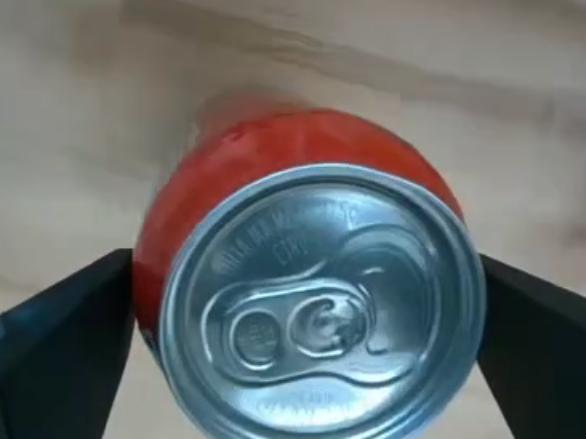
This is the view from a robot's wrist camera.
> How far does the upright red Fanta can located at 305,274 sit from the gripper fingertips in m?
0.019 m
